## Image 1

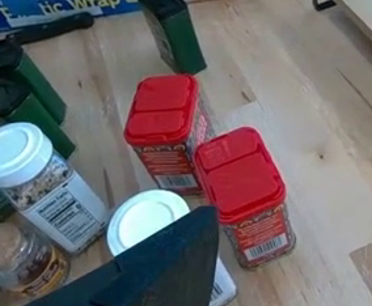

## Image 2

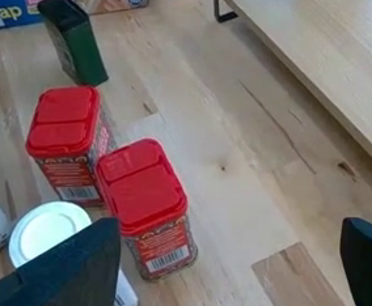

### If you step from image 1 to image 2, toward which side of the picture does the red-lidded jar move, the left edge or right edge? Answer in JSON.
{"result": "left edge"}

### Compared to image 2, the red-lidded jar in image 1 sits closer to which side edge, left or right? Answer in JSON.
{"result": "right"}

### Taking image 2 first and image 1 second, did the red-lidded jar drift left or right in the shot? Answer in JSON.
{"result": "right"}

